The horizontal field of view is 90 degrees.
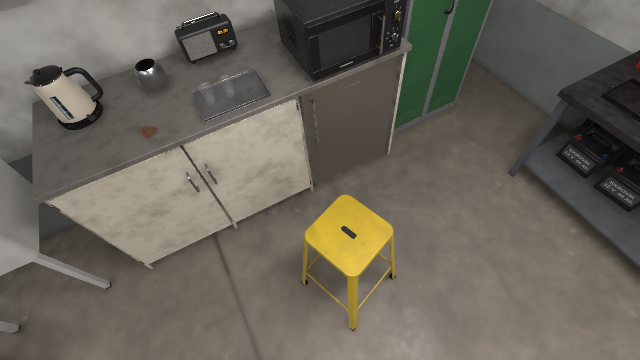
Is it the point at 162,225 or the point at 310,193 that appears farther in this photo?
the point at 310,193

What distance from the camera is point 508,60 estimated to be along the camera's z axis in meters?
2.478

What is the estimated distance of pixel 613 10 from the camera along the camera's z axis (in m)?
1.768

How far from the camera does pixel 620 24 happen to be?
1.767 m

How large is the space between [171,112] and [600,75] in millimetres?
2039

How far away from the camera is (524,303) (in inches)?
66.39

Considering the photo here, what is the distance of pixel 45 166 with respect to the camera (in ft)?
4.182

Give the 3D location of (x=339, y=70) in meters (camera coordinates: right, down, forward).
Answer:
(0.087, -0.487, 1.435)

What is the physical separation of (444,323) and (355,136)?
1122 millimetres

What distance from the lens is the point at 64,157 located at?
4.245ft

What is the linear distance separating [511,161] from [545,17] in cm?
95.2

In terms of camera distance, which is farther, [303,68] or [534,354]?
[534,354]

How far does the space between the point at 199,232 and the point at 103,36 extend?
3.494ft

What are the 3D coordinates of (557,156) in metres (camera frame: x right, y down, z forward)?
(1.445, -0.143, 1.963)

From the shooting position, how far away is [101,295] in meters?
1.870

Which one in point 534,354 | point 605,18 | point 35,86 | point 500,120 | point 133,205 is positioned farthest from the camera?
point 500,120

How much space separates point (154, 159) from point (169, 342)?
1024 mm

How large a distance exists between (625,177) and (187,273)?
2.439 metres

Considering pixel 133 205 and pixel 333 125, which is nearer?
pixel 133 205

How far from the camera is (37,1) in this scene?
4.118ft

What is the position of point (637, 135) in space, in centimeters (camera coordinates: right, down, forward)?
(135.0, -18.9, 137.2)

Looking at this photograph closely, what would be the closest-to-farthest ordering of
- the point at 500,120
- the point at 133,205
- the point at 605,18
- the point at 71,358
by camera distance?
the point at 133,205, the point at 71,358, the point at 605,18, the point at 500,120

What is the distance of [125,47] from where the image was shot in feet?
4.983
